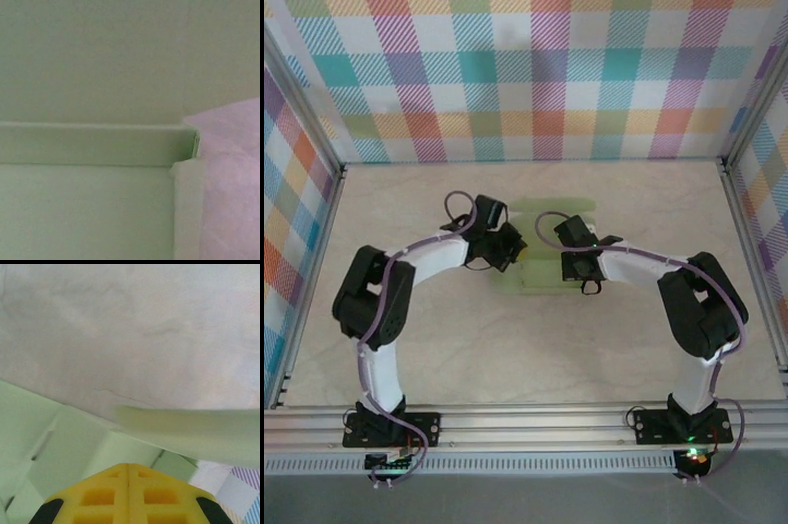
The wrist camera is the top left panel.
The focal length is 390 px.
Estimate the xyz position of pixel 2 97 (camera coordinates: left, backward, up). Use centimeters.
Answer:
(3.9, -12.8, 1.0)

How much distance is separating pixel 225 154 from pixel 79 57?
55mm

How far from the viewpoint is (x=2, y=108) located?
0.13m

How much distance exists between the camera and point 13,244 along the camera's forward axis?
119mm

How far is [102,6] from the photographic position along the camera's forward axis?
12.9 centimetres

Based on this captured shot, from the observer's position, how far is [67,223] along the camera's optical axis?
11.8cm

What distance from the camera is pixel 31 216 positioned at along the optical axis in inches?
4.72

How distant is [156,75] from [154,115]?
1.2cm

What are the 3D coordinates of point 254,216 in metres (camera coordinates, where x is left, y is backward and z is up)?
(-0.038, -0.114, -0.026)

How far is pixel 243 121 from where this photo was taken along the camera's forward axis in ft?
0.39

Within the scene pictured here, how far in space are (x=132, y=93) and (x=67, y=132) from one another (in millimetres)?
23

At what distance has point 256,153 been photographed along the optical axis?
11.7 centimetres

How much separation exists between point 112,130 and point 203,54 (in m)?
0.04

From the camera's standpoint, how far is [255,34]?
0.12 metres

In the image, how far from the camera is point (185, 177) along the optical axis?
0.10 m

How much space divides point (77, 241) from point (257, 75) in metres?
0.08

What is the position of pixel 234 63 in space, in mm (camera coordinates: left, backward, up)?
(-33, -122, 21)

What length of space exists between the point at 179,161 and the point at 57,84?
0.147 ft
